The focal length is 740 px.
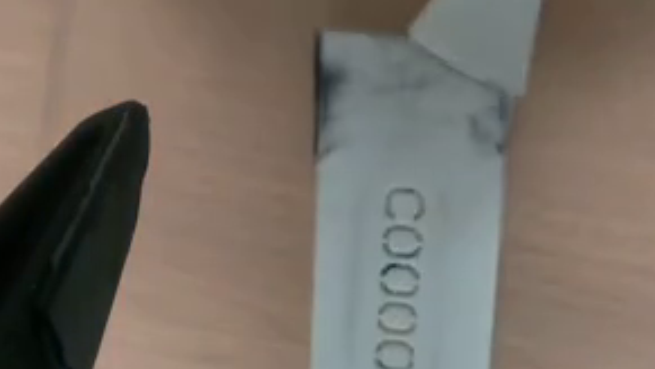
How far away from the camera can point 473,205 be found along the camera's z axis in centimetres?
17.8

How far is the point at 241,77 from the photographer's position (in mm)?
193

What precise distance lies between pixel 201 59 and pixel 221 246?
4.9 centimetres

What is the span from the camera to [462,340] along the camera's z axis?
183 mm

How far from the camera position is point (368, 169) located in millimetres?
180

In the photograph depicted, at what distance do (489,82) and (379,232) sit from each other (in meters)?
0.045

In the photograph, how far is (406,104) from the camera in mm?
179

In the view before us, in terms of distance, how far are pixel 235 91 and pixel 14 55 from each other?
2.36 inches

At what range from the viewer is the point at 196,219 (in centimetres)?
19.8

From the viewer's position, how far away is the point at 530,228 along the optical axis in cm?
18.9

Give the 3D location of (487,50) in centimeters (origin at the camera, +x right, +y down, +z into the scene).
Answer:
(3.9, -3.2, 17.5)

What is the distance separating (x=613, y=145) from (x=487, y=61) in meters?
0.041

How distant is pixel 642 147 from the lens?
18.4cm

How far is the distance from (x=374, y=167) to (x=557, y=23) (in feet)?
0.197

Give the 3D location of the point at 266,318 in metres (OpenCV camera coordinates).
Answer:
(-0.016, 0.035, 0.198)

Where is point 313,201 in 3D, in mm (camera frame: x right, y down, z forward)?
(-3, 4, 193)

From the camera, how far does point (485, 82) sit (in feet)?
0.578
